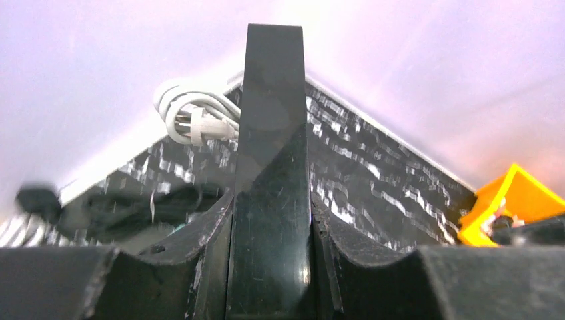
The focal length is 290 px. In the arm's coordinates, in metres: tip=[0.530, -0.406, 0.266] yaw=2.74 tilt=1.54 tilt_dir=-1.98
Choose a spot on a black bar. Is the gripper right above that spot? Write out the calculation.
Black bar: at (269, 288)
Going straight down, the gripper lands at: (272, 197)
Offset right in the image ≈ -0.007 m
Offset up in the image ≈ -0.052 m
Image right, in the arm's axes = (cos(yaw), sin(yaw)) = (cos(2.74), sin(2.74)) = (-0.920, 0.391)
Image up, in the arm's axes = (-sin(yaw), cos(yaw)) = (-0.391, -0.920)
Move = offset right × image right + offset up × image up = -0.007 × (-0.920, 0.391) + (-0.052) × (-0.391, -0.920) = (0.027, 0.045) m
Target = tip + move = (0.530, -0.406) + (0.027, 0.045) = (0.557, -0.361) m
Length of the move = √(0.027² + 0.045²) = 0.052 m
Lined up (within 0.02 m)? 0.052 ≥ 0.02, so no
